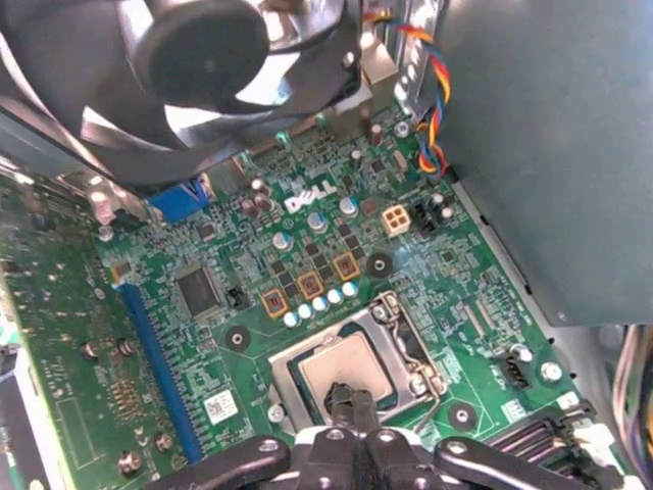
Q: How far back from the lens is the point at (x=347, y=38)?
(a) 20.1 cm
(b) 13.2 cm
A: (b) 13.2 cm
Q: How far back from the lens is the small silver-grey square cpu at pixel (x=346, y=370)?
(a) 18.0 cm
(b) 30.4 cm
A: (a) 18.0 cm
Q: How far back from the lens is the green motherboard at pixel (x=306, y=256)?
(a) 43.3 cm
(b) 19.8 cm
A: (b) 19.8 cm
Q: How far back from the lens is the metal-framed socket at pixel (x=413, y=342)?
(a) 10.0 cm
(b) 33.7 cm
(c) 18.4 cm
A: (c) 18.4 cm
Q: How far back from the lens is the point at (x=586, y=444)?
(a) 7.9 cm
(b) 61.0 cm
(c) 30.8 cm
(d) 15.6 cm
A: (d) 15.6 cm
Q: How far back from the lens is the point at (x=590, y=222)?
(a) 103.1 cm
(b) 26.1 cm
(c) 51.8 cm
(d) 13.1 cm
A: (d) 13.1 cm
